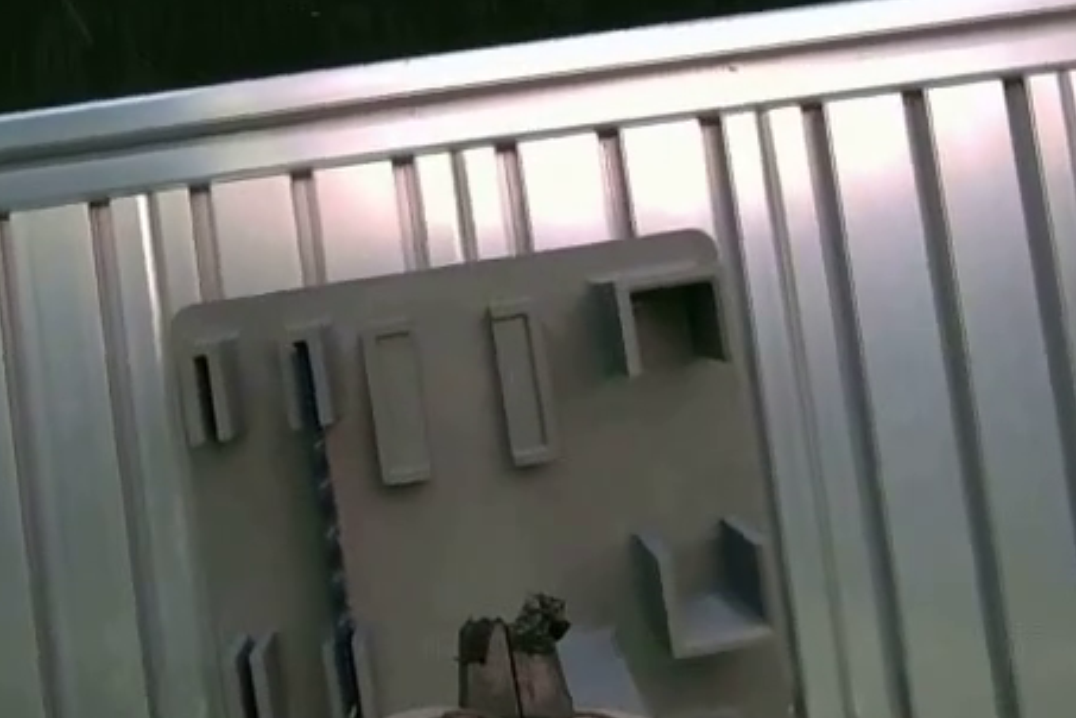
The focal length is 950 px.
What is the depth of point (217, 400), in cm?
33.0
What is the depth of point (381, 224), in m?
0.361
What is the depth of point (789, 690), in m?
0.355
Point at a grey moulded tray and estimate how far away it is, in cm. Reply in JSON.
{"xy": [431, 448], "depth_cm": 35.1}
